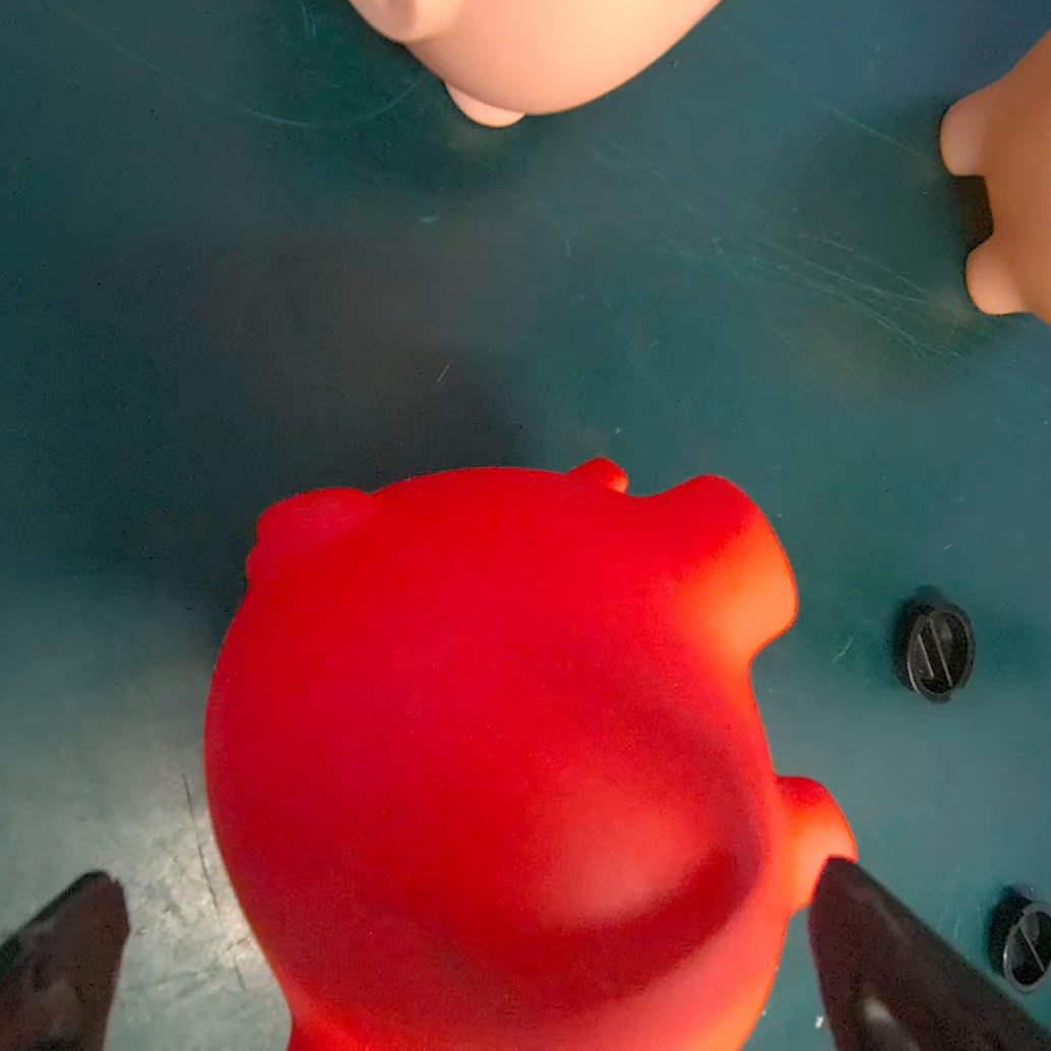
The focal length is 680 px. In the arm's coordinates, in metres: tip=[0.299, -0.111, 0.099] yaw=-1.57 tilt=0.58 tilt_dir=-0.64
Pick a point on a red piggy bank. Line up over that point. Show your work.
Red piggy bank: at (499, 729)
Going straight down, the gripper lands at: (463, 847)
Error right in the image: about 0.003 m
Error up in the image: about 0.017 m
Image right, in the arm's axes = (cos(yaw), sin(yaw)) = (cos(-1.57), sin(-1.57)) = (0.001, -1.000)
Image up, in the arm's axes = (-sin(yaw), cos(yaw)) = (1.000, 0.001)
Move = error right * image right + error up * image up = 0.003 * (0.001, -1.000) + 0.017 * (1.000, 0.001) = (0.017, -0.003) m
Target = tip + move = (0.299, -0.111) + (0.017, -0.003) = (0.316, -0.114) m
Distance to move = sqrt(0.017^2 + (-0.003)^2) = 0.017 m
Lined up already (within 0.02 m)? 0.017 < 0.02, so yes
